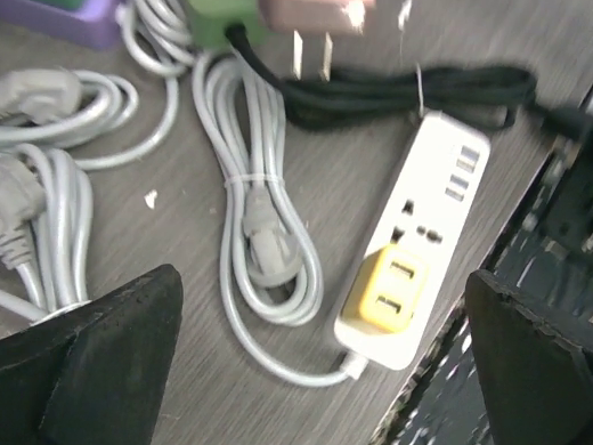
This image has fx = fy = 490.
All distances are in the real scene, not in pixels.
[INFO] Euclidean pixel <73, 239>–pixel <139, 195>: 5.4 cm
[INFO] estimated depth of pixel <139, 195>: 30.5 cm
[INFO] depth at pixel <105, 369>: 10.2 cm
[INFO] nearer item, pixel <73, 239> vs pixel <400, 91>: pixel <73, 239>
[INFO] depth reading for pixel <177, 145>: 31.7 cm
